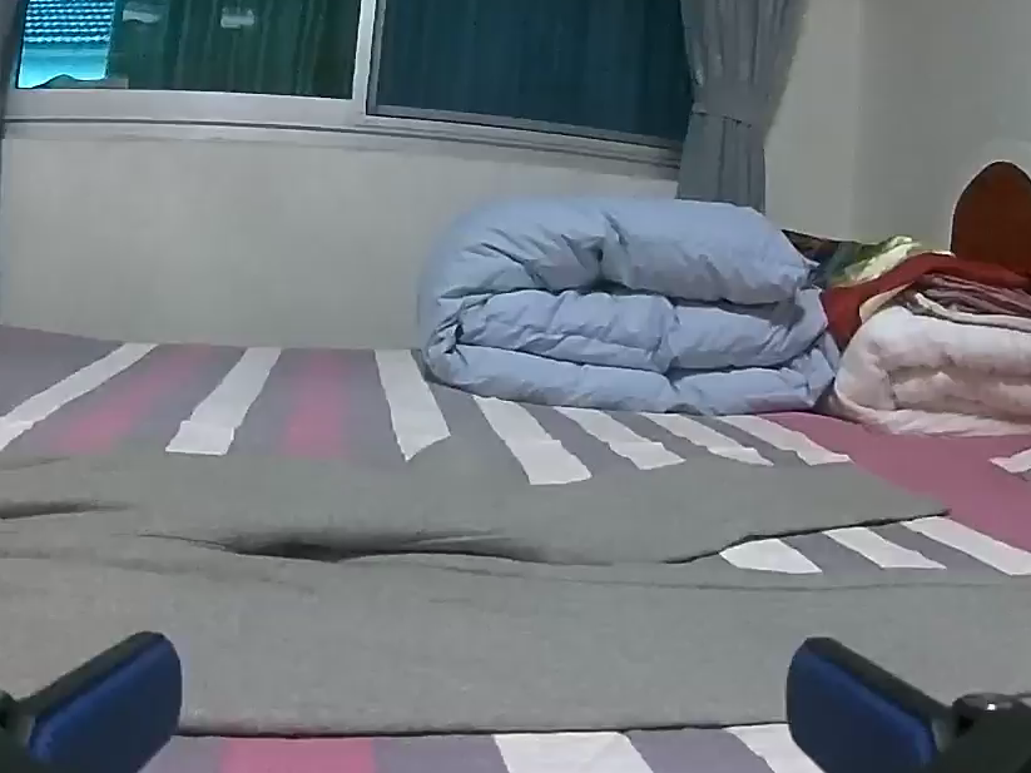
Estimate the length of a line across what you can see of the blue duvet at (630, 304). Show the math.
Physical size ≈ 53.1 cm
Opposite edges: (421, 294), (822, 314)
Apparent size = √((822 - 421)² + (314 - 294)²) = 401 px
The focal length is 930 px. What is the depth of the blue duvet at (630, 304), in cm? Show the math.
Distance from the camera = focal length × physical size / apparent size = 930 × 53.1 / 401 = 123.1 cm
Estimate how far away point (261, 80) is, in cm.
187.1
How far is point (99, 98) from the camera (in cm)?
176.9
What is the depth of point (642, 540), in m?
0.62
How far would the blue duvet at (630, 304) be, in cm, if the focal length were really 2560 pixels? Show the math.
Distance from the camera = focal length × physical size / apparent size = 2560 × 53.1 / 401 = 339.0 cm
